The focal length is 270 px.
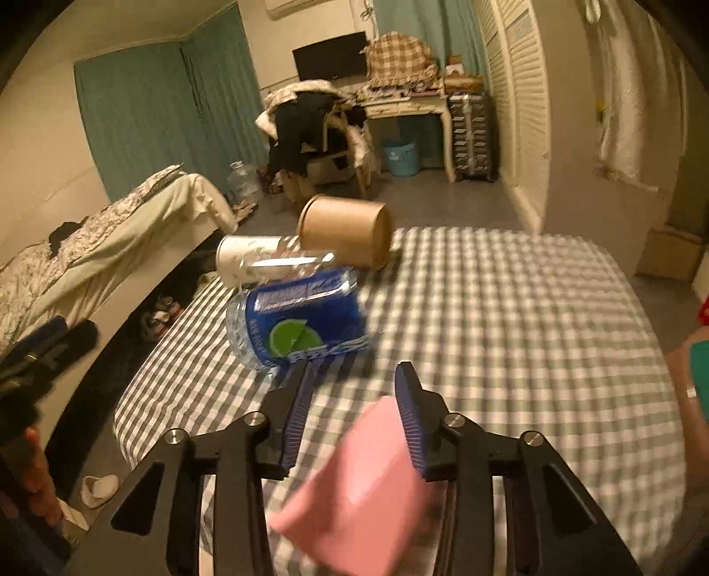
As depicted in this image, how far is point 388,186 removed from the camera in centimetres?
204.9

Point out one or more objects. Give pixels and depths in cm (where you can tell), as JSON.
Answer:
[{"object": "blue label", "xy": [297, 325], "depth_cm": 19.9}, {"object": "clear glass", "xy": [287, 266]}, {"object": "pink cloth", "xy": [364, 478], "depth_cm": 10.2}, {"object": "brown paper cup", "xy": [342, 229], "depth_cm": 28.1}]

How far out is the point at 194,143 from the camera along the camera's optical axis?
8.423ft

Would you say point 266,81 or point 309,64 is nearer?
point 309,64

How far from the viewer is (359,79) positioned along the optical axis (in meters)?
1.865

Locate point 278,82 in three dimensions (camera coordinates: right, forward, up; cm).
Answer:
(-78.1, 209.5, 221.4)

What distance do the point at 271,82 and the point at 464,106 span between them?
1986 mm

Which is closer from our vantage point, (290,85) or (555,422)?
(555,422)

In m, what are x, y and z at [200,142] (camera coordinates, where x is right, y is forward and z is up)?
(-1.949, 2.648, 1.954)

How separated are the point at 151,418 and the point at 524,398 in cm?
34.5

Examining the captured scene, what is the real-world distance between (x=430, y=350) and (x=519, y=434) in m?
0.101

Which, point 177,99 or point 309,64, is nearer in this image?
point 309,64

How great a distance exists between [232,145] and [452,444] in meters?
3.692

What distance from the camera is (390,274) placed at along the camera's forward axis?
305 millimetres

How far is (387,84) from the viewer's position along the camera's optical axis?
1698 mm

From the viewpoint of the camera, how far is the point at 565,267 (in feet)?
0.817

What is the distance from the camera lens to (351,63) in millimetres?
1761

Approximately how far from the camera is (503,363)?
188 millimetres
